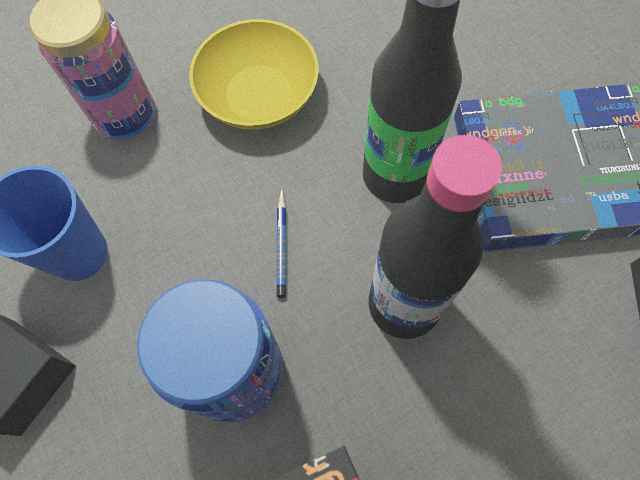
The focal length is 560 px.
whats closer to the camera the bowl at (254, 74) or the cup at (41, 218)
Answer: The cup.
whats closer to the camera the pen at (281, 249) or the spot at pixel (444, 202)
Answer: The spot at pixel (444, 202).
whats closer to the camera the spot at pixel (121, 90) or the spot at pixel (408, 240)
Answer: The spot at pixel (408, 240).
whats closer to the camera the spot at pixel (110, 254) or the jar at (210, 351)
Answer: The jar at (210, 351).
How far is it from the cup at (41, 218) over to the pen at (281, 249)?
Answer: 19.7 centimetres.
For this image, determine the depth of the spot at pixel (35, 239).
Answer: 46.2 centimetres.
i need the depth for the spot at pixel (583, 144)
Answer: 48.2 centimetres.
depth from camera for the spot at pixel (285, 266)
Answer: 47.0 centimetres.
